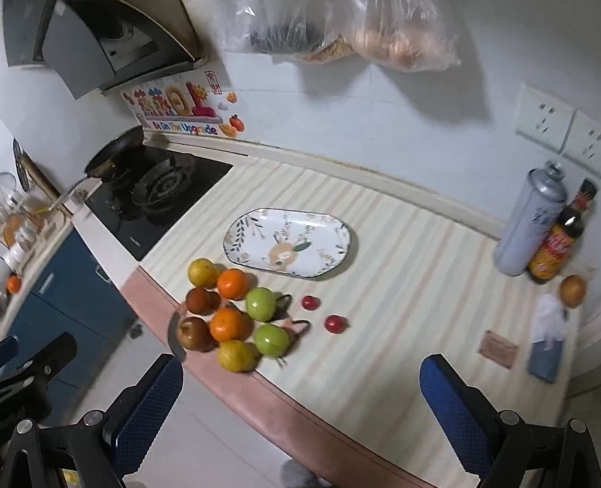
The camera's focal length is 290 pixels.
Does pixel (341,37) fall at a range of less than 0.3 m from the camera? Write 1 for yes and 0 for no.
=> 0
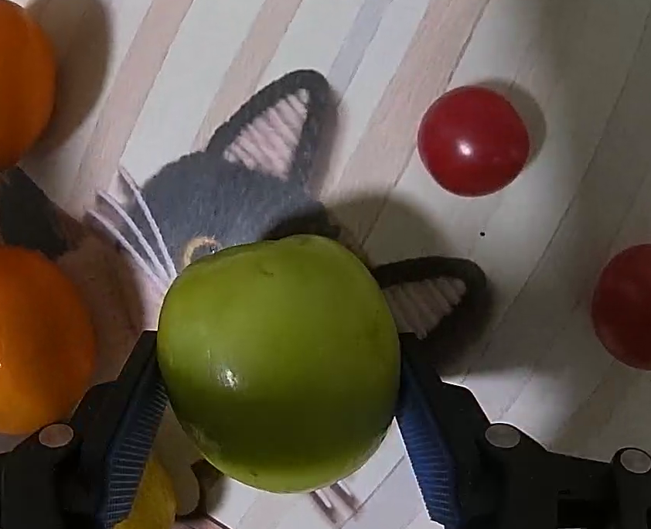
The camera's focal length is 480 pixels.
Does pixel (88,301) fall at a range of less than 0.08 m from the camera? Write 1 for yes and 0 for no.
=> 0
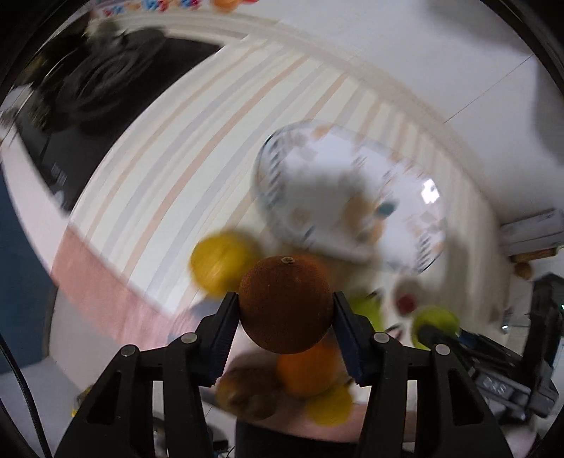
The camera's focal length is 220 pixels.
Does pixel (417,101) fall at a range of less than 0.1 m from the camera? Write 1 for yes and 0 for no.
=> 0
